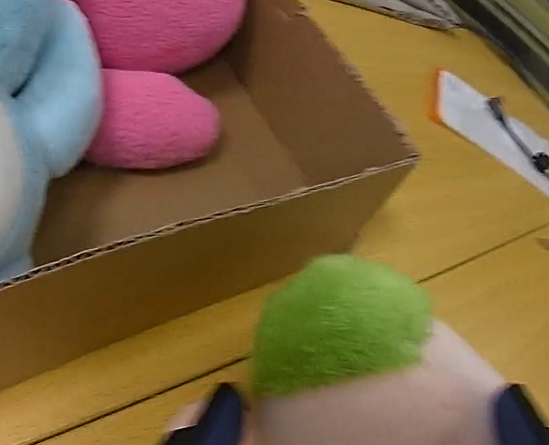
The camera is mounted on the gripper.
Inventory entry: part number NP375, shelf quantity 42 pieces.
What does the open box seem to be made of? It seems to be made of corrugated cardboard.
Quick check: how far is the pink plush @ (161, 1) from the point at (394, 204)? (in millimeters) 205
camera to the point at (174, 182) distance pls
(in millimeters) 236
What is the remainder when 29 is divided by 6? The remainder is 5.
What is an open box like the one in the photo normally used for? It is normally used for holding, storing or carrying things.
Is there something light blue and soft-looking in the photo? Yes, there is.
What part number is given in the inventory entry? The part number is NP375.
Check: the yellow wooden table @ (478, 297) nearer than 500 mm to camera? Yep
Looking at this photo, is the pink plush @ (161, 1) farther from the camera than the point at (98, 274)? Yep
